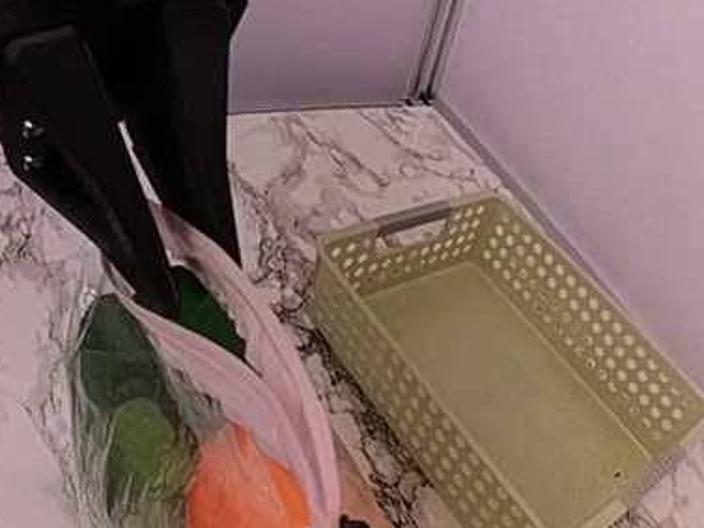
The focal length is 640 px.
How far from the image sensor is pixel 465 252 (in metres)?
0.619

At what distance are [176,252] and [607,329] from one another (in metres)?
0.447

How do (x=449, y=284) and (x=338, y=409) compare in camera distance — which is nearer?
(x=338, y=409)

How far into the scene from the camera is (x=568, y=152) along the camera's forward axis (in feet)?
2.363

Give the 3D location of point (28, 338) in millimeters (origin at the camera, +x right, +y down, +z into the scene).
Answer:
(-253, 61, 461)

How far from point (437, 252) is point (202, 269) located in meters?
0.445

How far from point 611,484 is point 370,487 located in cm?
20.2

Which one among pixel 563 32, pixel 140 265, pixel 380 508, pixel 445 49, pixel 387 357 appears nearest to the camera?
pixel 140 265

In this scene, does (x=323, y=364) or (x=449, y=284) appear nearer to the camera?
(x=323, y=364)

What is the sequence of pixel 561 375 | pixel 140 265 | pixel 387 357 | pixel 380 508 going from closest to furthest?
pixel 140 265, pixel 380 508, pixel 387 357, pixel 561 375

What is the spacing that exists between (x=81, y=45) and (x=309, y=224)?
0.496 meters

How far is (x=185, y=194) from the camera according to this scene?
0.534 ft

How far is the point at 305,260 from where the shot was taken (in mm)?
598

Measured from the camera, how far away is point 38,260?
20.55 inches

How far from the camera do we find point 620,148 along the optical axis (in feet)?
2.130

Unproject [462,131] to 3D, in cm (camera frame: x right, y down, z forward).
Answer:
(15.2, -18.0, 86.1)

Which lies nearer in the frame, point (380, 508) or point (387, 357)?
point (380, 508)

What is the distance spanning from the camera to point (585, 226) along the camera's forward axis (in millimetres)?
712

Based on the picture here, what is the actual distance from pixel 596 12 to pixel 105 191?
2.135ft

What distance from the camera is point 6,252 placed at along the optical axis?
519mm

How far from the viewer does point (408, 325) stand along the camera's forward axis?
0.561m

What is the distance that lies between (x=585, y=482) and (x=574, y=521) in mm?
39

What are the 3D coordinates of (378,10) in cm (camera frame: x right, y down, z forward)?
(3.8, -34.5, 83.2)
